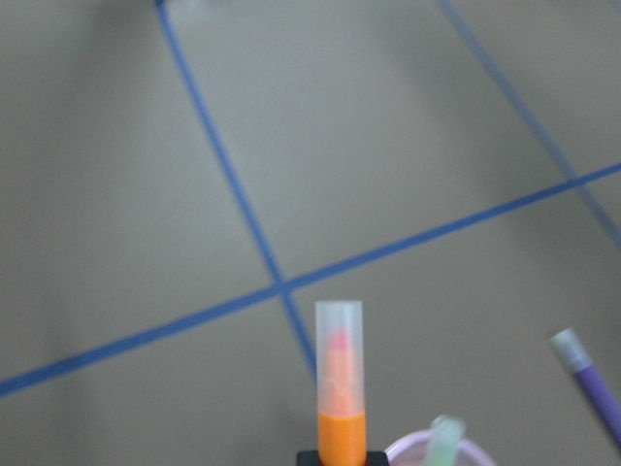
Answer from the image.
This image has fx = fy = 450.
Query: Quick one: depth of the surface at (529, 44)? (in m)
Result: 0.603
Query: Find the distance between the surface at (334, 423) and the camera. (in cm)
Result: 15.2
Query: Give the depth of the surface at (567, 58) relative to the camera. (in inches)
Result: 24.0
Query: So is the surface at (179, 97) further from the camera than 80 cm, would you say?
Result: nope
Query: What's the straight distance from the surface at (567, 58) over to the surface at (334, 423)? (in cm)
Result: 64.6
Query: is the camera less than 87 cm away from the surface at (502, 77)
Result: yep
